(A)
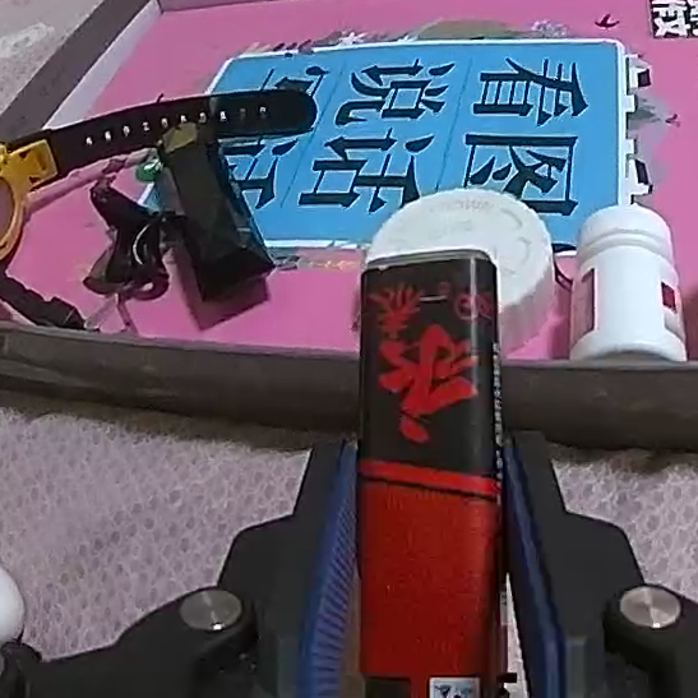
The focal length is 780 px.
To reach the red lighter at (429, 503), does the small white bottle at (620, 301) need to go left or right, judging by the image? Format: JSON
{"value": "left"}
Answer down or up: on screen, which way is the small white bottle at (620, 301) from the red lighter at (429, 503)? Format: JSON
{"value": "up"}
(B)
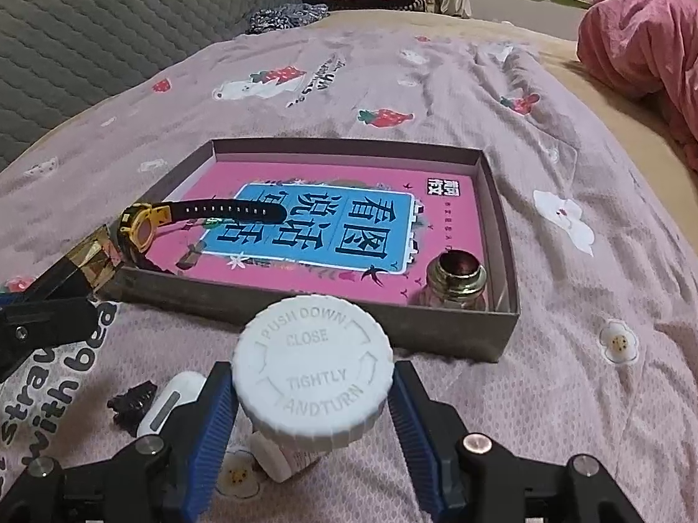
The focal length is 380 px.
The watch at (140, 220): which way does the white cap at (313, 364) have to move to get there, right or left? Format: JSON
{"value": "left"}
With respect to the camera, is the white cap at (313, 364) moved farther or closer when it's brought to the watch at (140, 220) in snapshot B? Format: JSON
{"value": "farther"}
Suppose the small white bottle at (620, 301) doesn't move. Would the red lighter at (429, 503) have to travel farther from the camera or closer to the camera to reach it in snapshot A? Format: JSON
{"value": "farther"}
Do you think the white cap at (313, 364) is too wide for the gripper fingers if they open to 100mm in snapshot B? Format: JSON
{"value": false}
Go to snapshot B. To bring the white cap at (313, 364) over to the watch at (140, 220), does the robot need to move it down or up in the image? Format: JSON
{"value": "up"}
